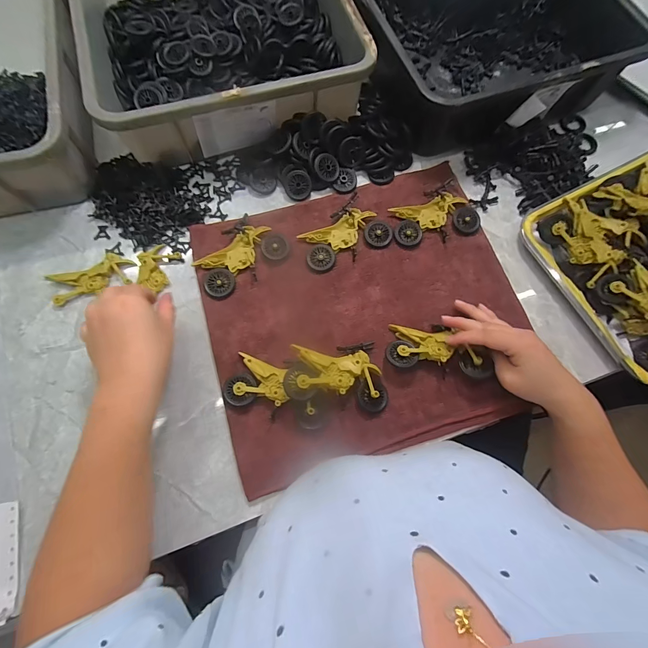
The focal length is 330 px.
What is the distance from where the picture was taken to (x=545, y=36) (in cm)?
55.3

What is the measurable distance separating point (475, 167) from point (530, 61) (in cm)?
25.1

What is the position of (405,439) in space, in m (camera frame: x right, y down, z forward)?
(0.093, 0.131, 0.376)

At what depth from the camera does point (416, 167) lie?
49.1 centimetres

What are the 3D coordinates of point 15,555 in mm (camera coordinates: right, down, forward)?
(-310, 232, 330)

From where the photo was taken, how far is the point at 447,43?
1.822 ft

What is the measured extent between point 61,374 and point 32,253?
0.177m

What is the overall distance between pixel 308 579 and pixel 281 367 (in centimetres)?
20.8

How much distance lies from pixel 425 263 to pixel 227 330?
0.890 feet

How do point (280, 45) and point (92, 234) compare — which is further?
point (280, 45)

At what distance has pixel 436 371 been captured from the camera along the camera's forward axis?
1.265 ft

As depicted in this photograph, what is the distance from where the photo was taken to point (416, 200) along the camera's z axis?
18.50 inches

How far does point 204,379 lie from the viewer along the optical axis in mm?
392

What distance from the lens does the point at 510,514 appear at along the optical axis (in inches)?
9.84

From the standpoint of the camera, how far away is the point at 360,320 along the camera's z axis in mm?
408

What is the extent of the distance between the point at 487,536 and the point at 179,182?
0.527m

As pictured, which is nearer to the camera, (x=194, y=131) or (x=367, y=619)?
(x=367, y=619)

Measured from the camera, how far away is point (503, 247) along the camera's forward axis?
18.03 inches

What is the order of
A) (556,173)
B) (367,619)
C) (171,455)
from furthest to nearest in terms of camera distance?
1. (556,173)
2. (171,455)
3. (367,619)

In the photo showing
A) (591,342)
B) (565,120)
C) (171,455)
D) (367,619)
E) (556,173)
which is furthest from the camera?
(565,120)

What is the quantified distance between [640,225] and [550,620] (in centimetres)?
46.9

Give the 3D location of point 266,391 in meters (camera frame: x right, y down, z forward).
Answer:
(-0.064, 0.075, 0.367)
